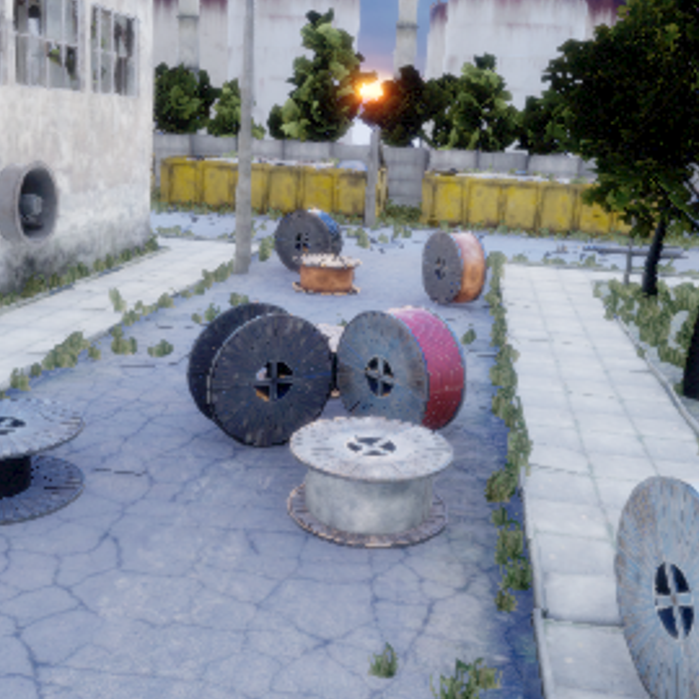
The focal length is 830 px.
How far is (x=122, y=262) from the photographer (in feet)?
88.5

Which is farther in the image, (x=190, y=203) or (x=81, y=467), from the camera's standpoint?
(x=190, y=203)

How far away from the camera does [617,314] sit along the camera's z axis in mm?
23055

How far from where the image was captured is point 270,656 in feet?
26.0

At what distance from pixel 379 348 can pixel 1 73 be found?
13.3 meters

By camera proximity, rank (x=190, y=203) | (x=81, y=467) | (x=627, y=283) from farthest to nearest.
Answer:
(x=190, y=203)
(x=627, y=283)
(x=81, y=467)

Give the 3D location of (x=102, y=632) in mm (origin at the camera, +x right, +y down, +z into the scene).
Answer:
(-2374, 2685, 8113)

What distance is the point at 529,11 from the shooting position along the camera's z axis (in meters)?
72.4

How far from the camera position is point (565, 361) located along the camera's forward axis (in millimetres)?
18523

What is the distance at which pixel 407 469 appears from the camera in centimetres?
1007

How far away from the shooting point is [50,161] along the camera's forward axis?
73.7ft

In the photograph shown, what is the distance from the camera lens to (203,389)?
42.2ft

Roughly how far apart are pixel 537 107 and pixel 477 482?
42.8 m

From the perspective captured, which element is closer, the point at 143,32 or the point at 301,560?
the point at 301,560

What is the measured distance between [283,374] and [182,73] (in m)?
45.8

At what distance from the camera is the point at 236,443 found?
12830 millimetres

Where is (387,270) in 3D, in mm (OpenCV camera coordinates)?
(1293, -2836, 28671)

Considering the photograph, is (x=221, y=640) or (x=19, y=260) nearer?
(x=221, y=640)

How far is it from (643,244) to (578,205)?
366cm

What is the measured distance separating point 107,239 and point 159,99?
28.6 m

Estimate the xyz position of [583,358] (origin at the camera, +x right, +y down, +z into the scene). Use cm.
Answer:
(529, 14, 1882)

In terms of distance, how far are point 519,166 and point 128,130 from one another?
27.0 m

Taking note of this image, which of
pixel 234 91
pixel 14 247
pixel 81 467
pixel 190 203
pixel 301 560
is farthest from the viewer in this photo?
pixel 234 91
